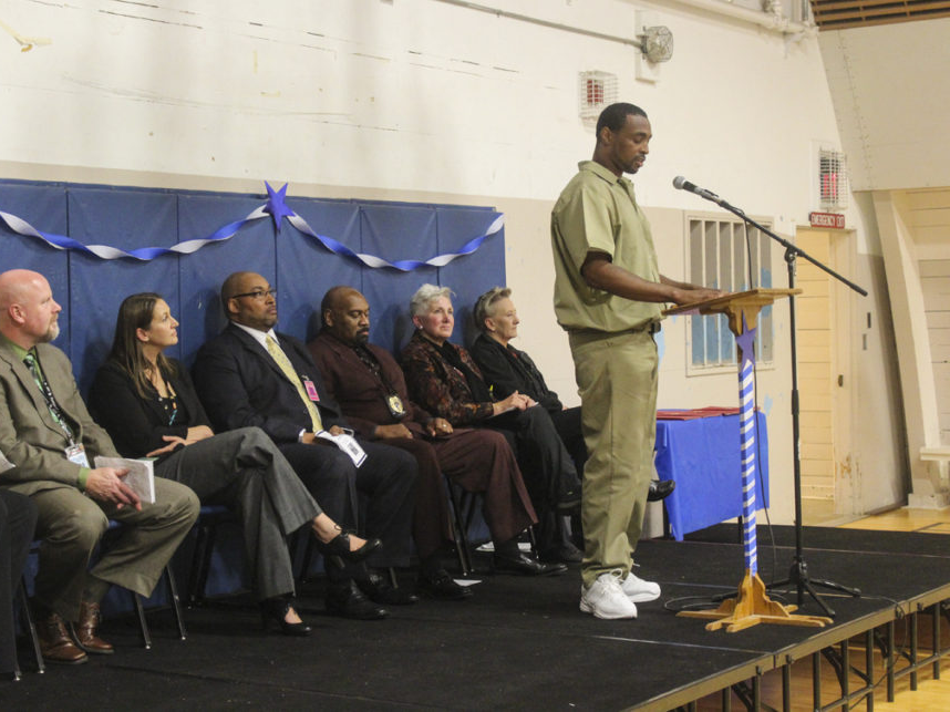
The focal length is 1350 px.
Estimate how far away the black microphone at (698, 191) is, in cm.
412.5
